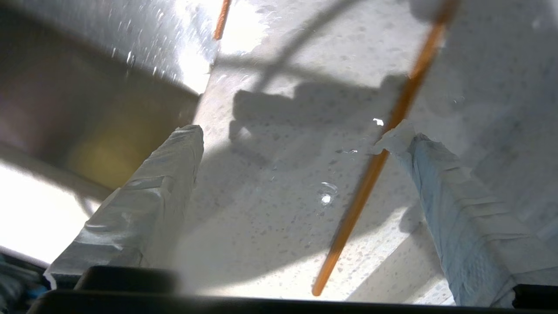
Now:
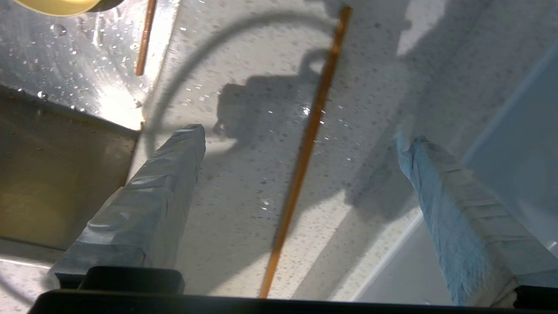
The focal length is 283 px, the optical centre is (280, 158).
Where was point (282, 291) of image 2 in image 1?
[341, 285]
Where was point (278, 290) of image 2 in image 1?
[337, 283]
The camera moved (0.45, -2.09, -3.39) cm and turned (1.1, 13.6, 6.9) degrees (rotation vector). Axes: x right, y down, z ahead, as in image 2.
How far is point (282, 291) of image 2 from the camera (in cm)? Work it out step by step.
Match in image 1: (341, 285)
Lens distortion: small
Without the rotation = (341, 285) rotated by (-1.1, -13.6, -6.9) degrees = (288, 284)
Shift in y = 284 - 291 = -7 px, too small to triangulate
Depth by eye ≈ 24.7 cm
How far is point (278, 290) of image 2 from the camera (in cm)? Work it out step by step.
Match in image 1: (337, 283)
Lens distortion: small
Without the rotation = (337, 283) rotated by (-1.1, -13.6, -6.9) degrees = (284, 283)
Shift in y = 283 - 290 = -7 px, too small to triangulate
Depth by eye ≈ 24.6 cm
